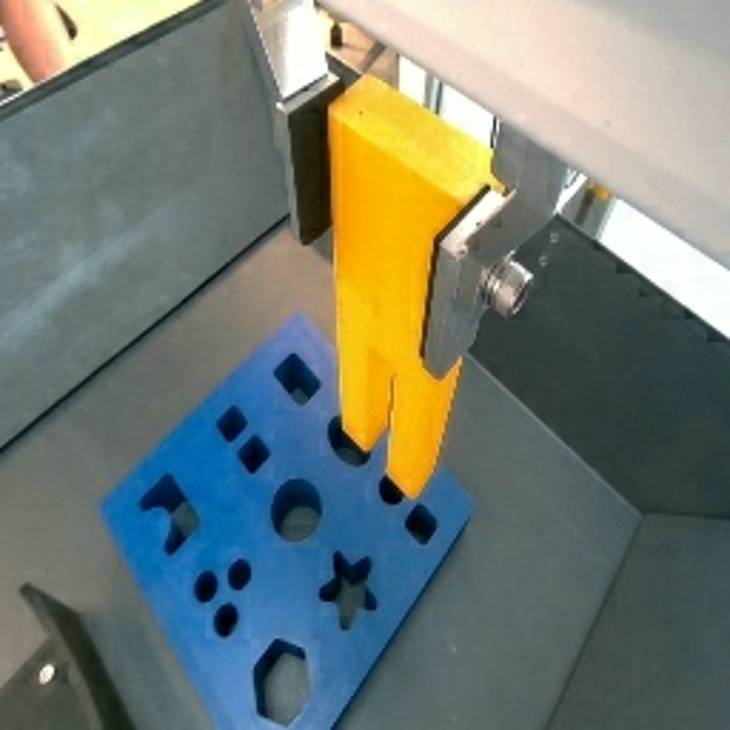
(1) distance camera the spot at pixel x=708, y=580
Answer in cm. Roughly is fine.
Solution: 35 centimeters
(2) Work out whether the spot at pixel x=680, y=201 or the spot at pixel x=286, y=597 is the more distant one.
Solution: The spot at pixel x=286, y=597
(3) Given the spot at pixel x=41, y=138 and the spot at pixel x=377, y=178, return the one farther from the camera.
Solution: The spot at pixel x=41, y=138
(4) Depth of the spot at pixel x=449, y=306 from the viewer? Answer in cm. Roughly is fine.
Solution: 12 centimeters
